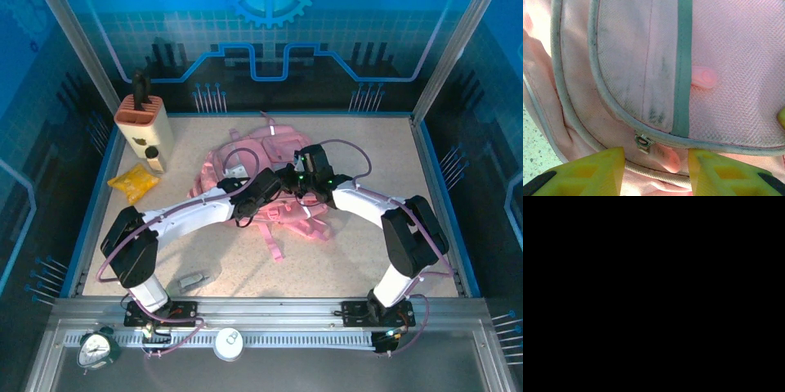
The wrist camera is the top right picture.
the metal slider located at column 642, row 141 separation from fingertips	12 millimeters
